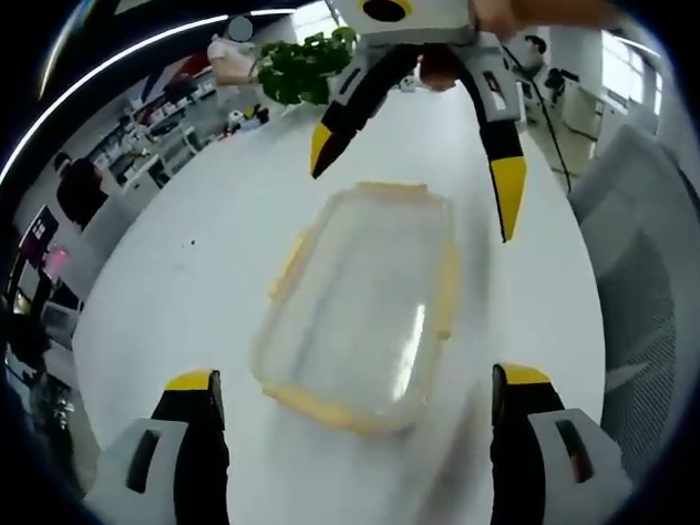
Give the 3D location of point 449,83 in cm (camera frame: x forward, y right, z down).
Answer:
(14.5, 8.4, -15.4)

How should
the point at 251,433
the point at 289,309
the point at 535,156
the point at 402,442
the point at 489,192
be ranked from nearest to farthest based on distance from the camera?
the point at 402,442
the point at 251,433
the point at 289,309
the point at 489,192
the point at 535,156

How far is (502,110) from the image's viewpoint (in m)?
0.090

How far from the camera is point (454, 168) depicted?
0.310 m

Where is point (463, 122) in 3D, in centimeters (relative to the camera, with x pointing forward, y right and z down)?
(41.4, 25.1, -31.4)

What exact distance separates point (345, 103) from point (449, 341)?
210 millimetres

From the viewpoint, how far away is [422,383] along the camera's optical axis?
160 millimetres

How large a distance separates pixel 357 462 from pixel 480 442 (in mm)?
95

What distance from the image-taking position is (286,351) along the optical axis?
20.2 cm

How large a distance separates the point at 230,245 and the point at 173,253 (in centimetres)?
16.5

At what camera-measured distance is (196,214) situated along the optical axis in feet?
1.364

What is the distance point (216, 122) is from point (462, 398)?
2732 millimetres

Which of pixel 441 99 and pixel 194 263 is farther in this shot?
pixel 441 99

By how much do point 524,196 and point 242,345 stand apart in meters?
0.395

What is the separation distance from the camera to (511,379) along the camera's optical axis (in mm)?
75

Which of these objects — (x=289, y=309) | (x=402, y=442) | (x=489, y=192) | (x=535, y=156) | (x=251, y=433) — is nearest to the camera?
(x=402, y=442)

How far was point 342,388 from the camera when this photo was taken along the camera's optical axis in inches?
6.79

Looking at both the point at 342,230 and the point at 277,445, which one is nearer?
the point at 277,445

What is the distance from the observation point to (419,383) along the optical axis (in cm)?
16.1

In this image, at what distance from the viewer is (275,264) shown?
10.66 inches

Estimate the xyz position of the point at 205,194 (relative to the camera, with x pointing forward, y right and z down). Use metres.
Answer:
(0.465, -0.343, -0.160)

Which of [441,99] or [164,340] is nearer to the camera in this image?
[164,340]

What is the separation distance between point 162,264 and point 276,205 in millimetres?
264
